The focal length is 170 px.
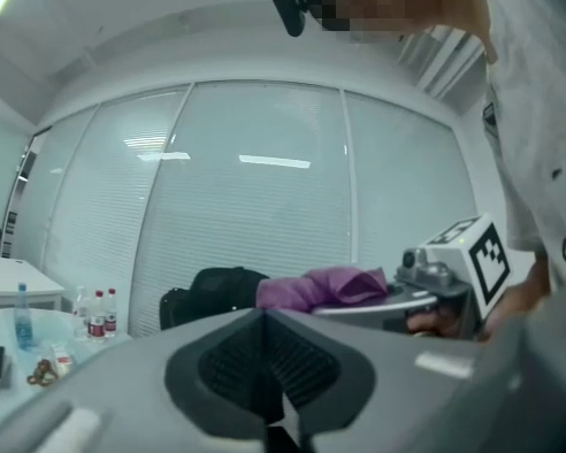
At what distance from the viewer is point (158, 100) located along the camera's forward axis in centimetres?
99.5

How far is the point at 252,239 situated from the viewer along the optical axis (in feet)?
2.73

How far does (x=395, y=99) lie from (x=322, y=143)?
0.89 m

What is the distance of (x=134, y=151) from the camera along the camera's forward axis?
0.89m

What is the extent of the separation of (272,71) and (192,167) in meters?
1.00

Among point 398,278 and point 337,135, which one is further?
point 337,135

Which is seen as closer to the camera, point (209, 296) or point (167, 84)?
point (209, 296)

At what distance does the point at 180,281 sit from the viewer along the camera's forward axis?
75.7 cm

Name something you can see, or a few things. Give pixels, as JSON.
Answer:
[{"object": "cloth", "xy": [323, 286]}]

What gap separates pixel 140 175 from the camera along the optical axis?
0.85 metres

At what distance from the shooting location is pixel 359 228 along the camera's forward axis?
2.920 ft

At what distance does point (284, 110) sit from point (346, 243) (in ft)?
2.96

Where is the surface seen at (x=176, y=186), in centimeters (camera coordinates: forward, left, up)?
(85.4, 59.8, 22.8)

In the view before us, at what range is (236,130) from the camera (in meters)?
0.96

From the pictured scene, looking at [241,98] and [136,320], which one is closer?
[136,320]

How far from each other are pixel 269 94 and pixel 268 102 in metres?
0.09

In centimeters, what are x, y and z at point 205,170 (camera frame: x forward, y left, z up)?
(88.7, 43.2, 31.9)

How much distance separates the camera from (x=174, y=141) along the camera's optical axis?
0.92 m
